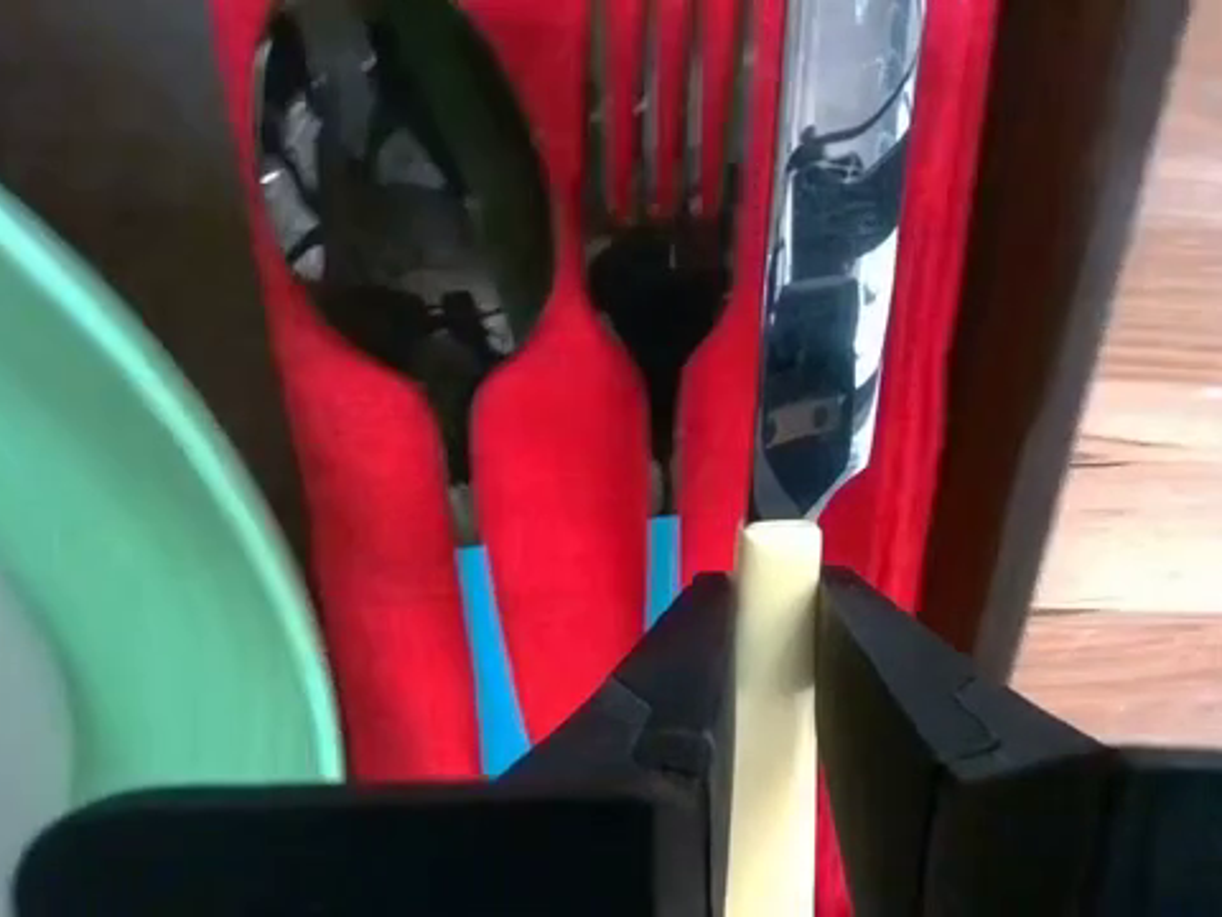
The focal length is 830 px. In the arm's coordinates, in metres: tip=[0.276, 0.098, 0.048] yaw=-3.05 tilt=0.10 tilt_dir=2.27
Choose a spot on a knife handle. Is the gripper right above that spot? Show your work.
Knife handle: pixel (777, 727)
Spot straight below the gripper: (728, 448)
Error right in the picture ≈ 0.000 m
Error up in the picture ≈ -0.009 m
Picture right, in the arm's axes = (cos(yaw), sin(yaw)) = (cos(-3.05), sin(-3.05)) = (-0.996, -0.091)
Picture up, in the arm's axes = (-sin(yaw), cos(yaw)) = (0.091, -0.996)
Move = error right × picture right + error up × picture up = 0.000 × (-0.996, -0.091) + (-0.009) × (0.091, -0.996) = (-0.001, 0.009) m
Target = tip + move = (0.276, 0.098) + (-0.001, 0.009) = (0.275, 0.107) m
Length of the move = √((-0.001)² + 0.009²) = 0.009 m
Lined up (within 0.02 m)? 0.009 < 0.02, so yes
